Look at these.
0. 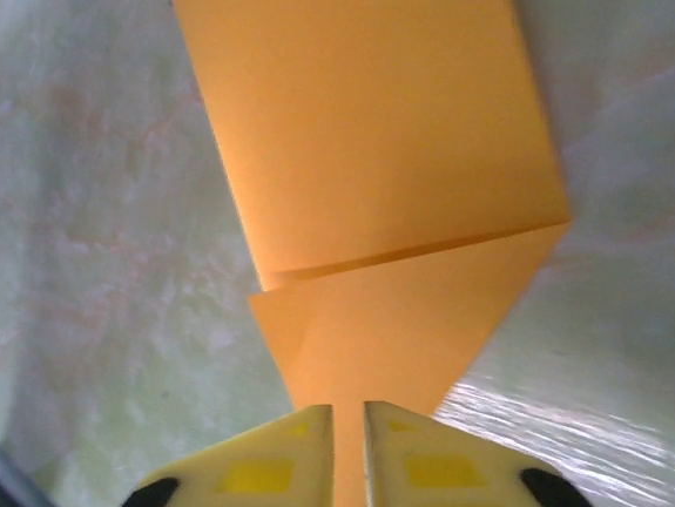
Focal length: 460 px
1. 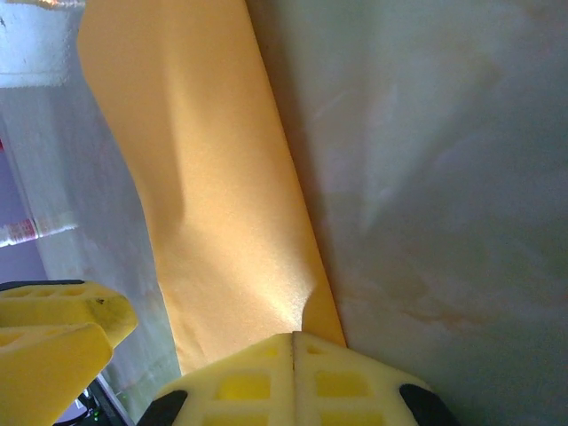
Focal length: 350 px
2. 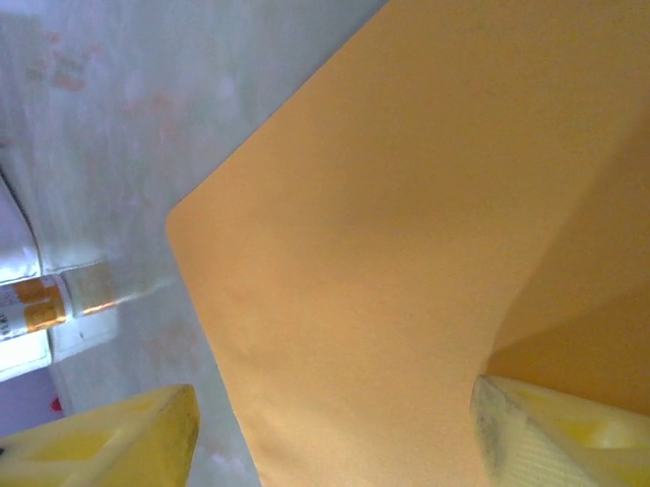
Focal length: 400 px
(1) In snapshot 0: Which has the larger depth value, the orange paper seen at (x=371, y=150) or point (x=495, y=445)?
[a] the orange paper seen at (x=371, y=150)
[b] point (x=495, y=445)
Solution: [a] the orange paper seen at (x=371, y=150)
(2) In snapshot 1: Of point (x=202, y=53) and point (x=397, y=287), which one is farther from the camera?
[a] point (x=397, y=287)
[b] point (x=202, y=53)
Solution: [b] point (x=202, y=53)
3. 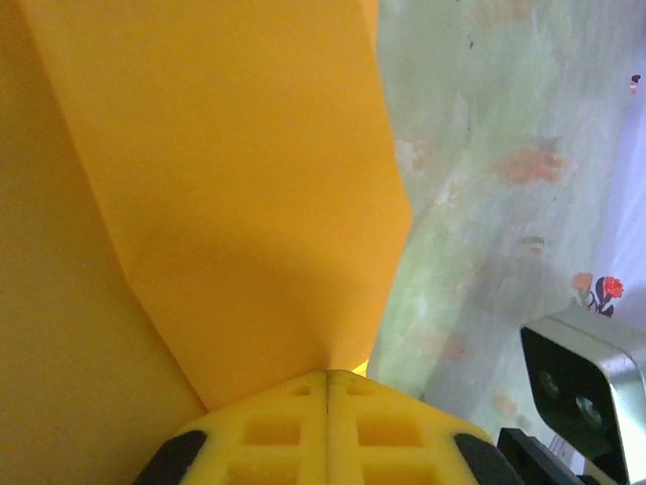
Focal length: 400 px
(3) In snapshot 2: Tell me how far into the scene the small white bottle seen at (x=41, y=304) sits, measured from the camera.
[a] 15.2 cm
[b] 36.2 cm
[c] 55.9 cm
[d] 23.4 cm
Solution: [b] 36.2 cm
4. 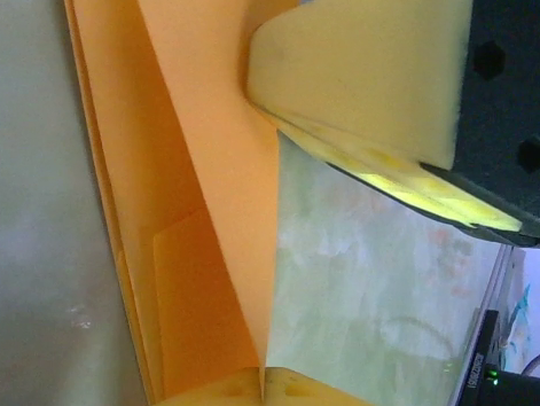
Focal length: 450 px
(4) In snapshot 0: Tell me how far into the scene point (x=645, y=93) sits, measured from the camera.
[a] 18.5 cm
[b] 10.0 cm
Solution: [b] 10.0 cm
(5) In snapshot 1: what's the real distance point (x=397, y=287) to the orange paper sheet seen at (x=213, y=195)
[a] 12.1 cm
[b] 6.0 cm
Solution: [b] 6.0 cm
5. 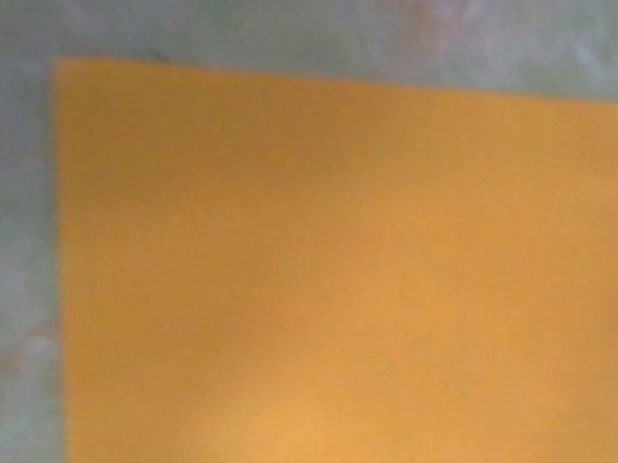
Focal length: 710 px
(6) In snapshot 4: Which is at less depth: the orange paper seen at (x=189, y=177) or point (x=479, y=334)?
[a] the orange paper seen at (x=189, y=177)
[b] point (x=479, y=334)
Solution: [a] the orange paper seen at (x=189, y=177)
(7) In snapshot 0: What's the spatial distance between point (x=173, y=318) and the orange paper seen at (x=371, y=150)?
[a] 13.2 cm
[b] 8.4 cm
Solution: [a] 13.2 cm
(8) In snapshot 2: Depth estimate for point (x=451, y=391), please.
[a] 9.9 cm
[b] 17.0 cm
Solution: [a] 9.9 cm
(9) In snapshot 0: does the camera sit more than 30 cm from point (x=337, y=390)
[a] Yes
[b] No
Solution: [b] No
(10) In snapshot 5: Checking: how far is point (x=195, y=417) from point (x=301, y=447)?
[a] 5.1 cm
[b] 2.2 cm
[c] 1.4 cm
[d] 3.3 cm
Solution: [d] 3.3 cm
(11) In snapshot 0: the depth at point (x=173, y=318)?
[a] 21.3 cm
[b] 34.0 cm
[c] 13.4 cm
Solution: [a] 21.3 cm
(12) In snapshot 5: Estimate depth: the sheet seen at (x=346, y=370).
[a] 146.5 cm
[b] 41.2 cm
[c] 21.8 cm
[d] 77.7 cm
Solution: [c] 21.8 cm
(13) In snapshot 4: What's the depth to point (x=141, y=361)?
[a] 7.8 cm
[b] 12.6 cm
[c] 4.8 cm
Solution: [a] 7.8 cm
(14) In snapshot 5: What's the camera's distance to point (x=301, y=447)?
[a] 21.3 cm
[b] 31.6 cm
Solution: [a] 21.3 cm
